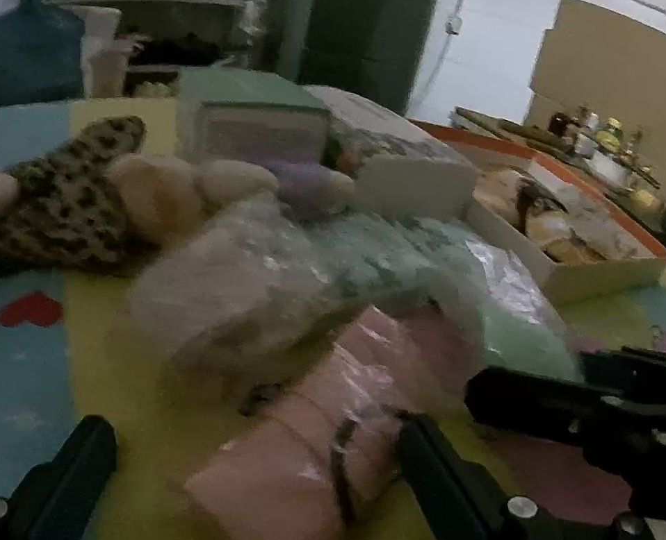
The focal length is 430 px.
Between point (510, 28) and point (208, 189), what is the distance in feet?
6.568

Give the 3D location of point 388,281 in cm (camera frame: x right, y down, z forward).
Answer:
(2.1, 0.4, 16.1)

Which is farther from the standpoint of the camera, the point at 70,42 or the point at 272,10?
the point at 272,10

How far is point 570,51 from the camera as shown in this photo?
1358 mm

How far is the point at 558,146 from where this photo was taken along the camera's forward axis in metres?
1.343

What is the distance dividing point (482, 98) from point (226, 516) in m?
2.092

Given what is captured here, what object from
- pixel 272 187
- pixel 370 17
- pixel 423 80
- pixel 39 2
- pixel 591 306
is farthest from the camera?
pixel 423 80

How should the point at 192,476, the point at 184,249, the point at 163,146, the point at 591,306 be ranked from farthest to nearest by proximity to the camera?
1. the point at 163,146
2. the point at 591,306
3. the point at 184,249
4. the point at 192,476

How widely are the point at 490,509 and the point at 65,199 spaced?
0.175 metres

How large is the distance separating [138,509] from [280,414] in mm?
47

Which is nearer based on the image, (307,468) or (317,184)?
(307,468)

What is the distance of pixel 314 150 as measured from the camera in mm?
200

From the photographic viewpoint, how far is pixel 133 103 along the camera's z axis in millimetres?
362

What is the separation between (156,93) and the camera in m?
1.225

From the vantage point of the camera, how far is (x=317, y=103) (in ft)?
0.655

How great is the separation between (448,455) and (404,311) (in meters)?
0.087

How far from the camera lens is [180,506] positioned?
0.093 metres

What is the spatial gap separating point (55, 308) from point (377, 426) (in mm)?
122

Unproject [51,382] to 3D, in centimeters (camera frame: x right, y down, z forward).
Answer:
(-8.8, 3.5, 11.0)

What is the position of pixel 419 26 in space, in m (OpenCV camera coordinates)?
(0.494, -1.261, 1.928)

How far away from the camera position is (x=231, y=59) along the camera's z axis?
5.933ft

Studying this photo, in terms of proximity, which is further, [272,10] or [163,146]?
[272,10]

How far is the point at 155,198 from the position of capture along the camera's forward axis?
0.483 feet
